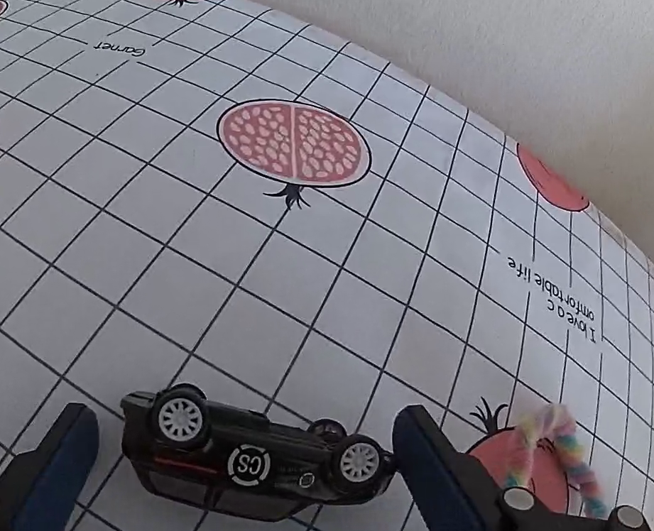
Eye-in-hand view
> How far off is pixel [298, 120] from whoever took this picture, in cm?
About 20.5cm.
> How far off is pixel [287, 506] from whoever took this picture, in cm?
About 9.5cm.
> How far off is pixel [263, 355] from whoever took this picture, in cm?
About 13.7cm.
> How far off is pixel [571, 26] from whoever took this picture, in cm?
About 25.3cm.
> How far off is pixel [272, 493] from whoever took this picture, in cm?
About 9.1cm.
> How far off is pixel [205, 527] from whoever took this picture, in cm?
About 10.3cm.
